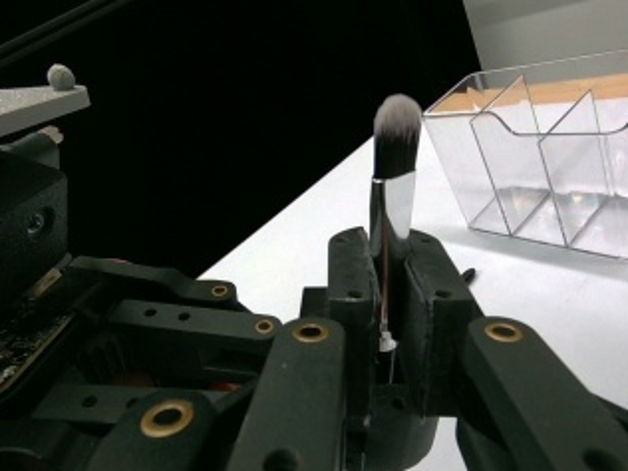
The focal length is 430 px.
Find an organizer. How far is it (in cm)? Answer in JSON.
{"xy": [537, 146], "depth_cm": 23.7}
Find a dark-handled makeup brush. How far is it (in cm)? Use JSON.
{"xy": [394, 124], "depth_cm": 8.0}
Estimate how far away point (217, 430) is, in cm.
5.8
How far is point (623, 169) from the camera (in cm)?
21.4
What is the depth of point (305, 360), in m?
0.064
